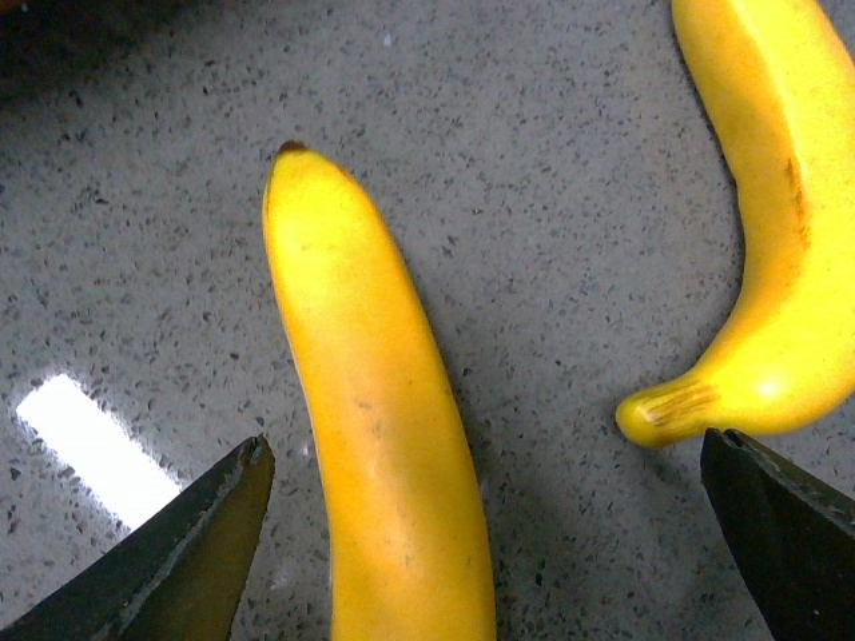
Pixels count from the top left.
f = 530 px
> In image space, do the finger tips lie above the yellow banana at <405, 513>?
Yes.
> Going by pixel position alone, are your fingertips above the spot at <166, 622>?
Yes.
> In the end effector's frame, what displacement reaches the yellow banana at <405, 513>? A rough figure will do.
Along the gripper's own axes, the yellow banana at <405, 513> is offset from the fingertips by 13mm to the left, 19mm down and 0mm forward.
